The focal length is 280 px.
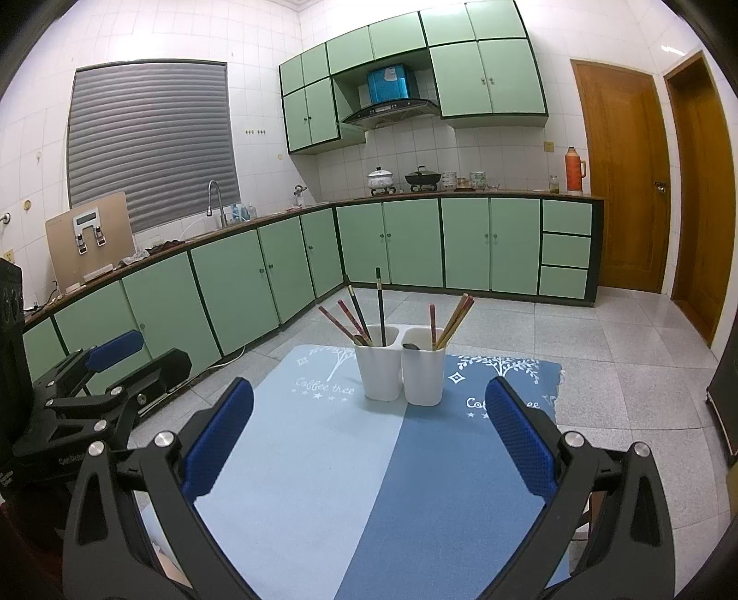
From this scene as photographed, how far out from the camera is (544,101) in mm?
1270

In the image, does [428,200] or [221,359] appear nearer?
[221,359]

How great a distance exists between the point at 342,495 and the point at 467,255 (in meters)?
1.90

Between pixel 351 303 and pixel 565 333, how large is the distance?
5.161ft

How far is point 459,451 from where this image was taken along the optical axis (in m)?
0.36

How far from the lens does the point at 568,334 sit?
4.504 ft

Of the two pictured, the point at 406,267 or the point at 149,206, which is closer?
the point at 149,206

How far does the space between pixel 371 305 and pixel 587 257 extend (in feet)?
5.41

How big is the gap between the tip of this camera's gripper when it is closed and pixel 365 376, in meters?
0.36

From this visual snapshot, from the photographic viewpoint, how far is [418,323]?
70.97 inches

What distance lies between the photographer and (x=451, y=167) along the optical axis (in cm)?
221.5

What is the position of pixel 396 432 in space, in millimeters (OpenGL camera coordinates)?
(43, -207, -417)

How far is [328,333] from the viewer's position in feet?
6.00

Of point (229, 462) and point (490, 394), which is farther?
point (229, 462)

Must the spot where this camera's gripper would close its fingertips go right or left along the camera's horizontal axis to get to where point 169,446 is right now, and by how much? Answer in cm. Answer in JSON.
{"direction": "left", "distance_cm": 6.2}

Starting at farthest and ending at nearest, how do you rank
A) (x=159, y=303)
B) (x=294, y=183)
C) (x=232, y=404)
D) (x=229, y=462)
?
(x=294, y=183), (x=159, y=303), (x=229, y=462), (x=232, y=404)

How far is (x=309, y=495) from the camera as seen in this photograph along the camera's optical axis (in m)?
0.32

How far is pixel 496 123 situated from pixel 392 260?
1.45 m

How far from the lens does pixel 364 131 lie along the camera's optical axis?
2.42 metres

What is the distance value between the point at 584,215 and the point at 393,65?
1.91 meters

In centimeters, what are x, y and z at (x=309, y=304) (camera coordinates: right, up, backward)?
(-48.3, -1.8, -223.7)

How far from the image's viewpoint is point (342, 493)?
0.32 meters

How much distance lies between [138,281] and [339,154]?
2329mm

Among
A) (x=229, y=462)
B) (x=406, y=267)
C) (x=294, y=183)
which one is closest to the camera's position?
(x=229, y=462)

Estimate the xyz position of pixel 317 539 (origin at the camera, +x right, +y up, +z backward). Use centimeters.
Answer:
(-6.5, -29.2, -25.2)

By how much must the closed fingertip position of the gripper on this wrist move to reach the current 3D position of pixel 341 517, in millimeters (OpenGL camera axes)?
(-38, -239, -155)

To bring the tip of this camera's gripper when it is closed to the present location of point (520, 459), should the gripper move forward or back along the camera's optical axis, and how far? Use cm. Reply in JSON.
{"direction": "back", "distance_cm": 4.9}
